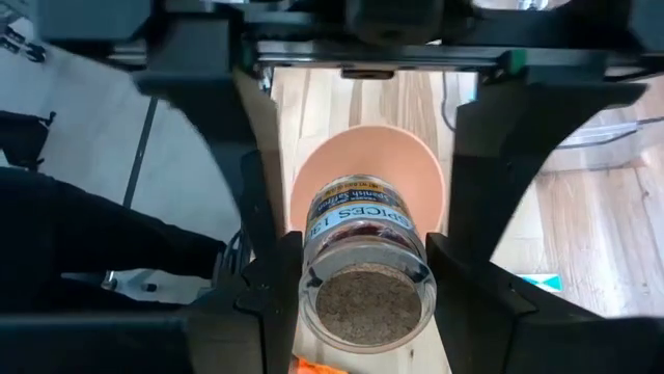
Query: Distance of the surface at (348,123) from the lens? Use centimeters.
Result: 42.6
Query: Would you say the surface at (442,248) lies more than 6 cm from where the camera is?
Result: Yes.
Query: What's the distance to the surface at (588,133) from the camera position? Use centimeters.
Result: 31.2
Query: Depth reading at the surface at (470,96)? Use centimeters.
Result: 37.2
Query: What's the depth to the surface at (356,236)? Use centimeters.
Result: 9.0
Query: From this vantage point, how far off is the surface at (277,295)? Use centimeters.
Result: 7.2
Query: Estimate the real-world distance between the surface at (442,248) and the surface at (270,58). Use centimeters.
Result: 7.5
